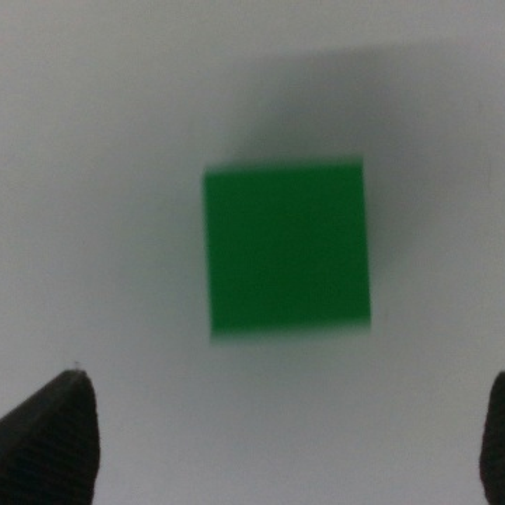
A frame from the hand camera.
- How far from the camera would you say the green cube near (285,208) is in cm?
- 18.5 cm
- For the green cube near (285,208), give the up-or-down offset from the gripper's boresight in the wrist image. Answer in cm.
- 1.8 cm up
